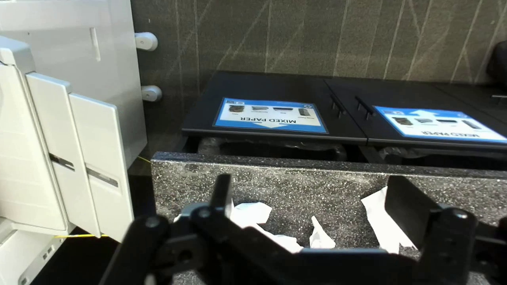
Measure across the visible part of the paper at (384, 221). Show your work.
Physical size ~ 10.8 cm
Opposite edges: (372, 194), (398, 249)
Apparent size = sqrt((398 - 372)**2 + (249 - 194)**2) = 61 px
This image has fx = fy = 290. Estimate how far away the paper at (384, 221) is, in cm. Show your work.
Depth = focal length * physical size / apparent size = 290 * 10.8 / 61 = 51.3 cm
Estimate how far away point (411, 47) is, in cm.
121.0
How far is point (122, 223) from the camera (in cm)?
52.8
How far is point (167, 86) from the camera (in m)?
1.353
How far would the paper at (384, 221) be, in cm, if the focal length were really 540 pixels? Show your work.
Depth = focal length * physical size / apparent size = 540 * 10.8 / 61 = 95.6 cm
